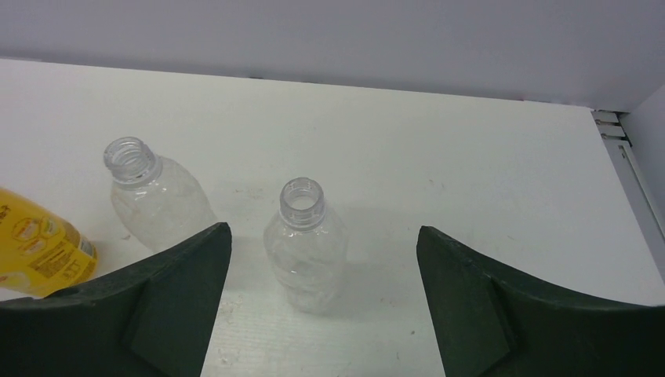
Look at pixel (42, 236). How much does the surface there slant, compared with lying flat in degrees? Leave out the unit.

90

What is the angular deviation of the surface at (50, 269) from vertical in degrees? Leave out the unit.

4

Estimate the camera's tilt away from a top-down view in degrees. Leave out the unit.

30

